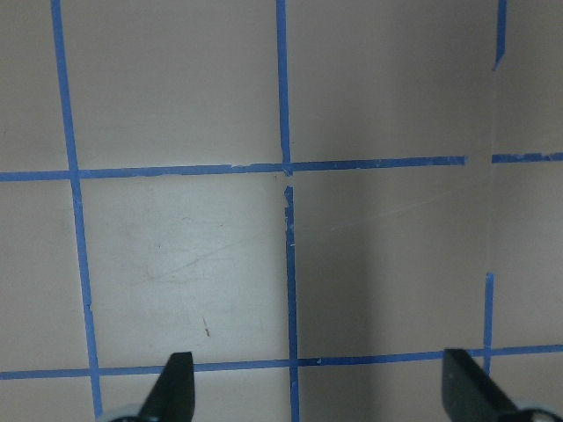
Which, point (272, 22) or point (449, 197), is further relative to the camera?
point (449, 197)

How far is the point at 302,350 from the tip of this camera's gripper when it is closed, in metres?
0.35

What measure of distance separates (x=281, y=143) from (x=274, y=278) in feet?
0.52

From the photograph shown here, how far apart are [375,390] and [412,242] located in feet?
0.63

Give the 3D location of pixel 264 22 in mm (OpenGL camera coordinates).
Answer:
(-21, 206, -441)

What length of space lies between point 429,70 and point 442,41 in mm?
34

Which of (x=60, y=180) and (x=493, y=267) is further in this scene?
(x=493, y=267)

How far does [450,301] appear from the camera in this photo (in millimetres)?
494

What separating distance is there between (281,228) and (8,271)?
319mm

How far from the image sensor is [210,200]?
467 millimetres

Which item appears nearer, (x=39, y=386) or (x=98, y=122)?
(x=98, y=122)

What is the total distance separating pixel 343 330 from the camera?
495 millimetres

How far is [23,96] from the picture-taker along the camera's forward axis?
0.44 meters

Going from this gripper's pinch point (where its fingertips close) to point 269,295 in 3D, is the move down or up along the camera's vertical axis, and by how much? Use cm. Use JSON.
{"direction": "down", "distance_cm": 4.2}

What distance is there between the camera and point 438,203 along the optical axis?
47.6cm

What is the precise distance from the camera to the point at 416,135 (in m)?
0.46

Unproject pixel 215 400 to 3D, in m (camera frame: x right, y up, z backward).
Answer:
(-0.084, -0.232, -0.503)

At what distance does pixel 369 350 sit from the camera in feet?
1.64

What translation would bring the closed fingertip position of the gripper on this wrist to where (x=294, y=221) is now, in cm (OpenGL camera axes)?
(0.0, 4.8, -31.3)

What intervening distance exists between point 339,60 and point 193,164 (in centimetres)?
19.8

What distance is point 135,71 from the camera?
0.44m

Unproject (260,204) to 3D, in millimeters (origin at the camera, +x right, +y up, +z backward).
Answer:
(-26, 9, -469)

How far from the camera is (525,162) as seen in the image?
472 millimetres

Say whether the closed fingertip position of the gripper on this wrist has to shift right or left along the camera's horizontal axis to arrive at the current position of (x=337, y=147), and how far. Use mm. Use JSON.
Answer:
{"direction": "right", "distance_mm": 48}

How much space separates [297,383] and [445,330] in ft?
0.63
